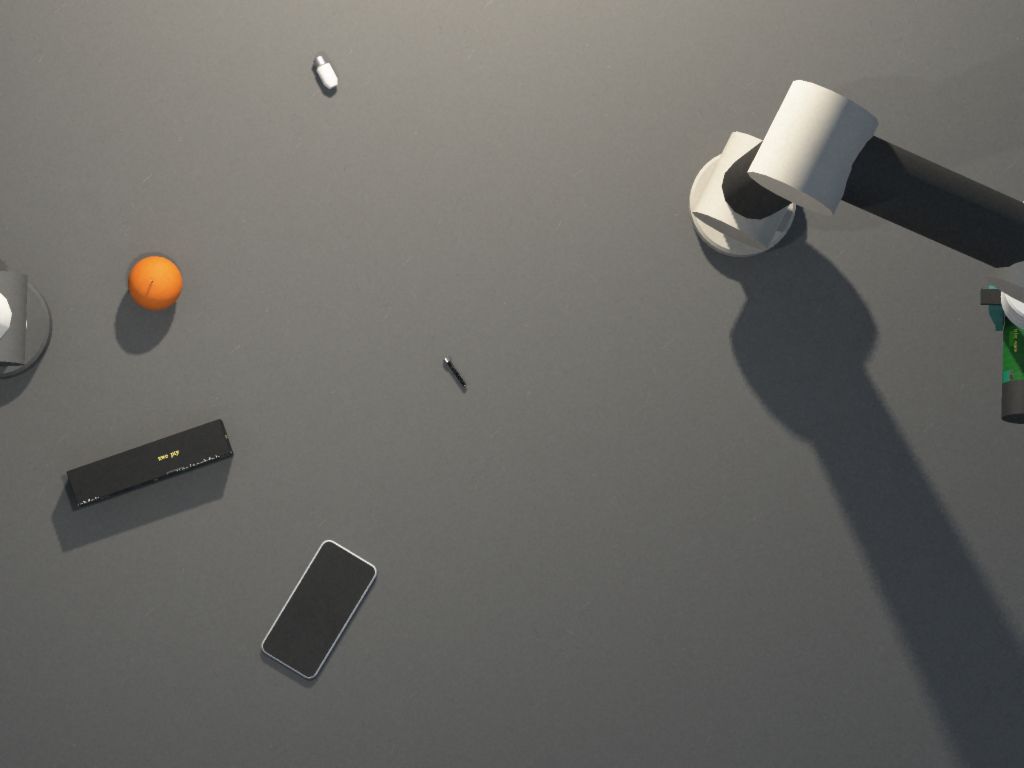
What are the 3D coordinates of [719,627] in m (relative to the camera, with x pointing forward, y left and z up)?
(3.937, -0.255, -0.299)

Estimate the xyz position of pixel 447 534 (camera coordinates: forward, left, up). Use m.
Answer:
(3.945, 0.079, -0.185)

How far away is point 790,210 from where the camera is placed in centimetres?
393.6

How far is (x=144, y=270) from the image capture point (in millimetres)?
3908

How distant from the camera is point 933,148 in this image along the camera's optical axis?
13.045 feet

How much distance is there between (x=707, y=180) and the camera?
393.8 cm

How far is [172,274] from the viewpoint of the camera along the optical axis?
12.840 ft

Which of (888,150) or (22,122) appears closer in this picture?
(888,150)

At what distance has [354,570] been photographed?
3.933 metres

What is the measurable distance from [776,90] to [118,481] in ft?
3.101

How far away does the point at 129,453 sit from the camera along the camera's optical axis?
3911 mm

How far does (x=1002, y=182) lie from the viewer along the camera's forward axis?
397.3cm

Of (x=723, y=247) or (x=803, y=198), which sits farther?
(x=723, y=247)

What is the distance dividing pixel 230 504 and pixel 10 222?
0.444 metres

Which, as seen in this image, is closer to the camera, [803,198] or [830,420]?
[803,198]

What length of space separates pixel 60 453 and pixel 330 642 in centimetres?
40.7

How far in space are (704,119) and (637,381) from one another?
0.337m
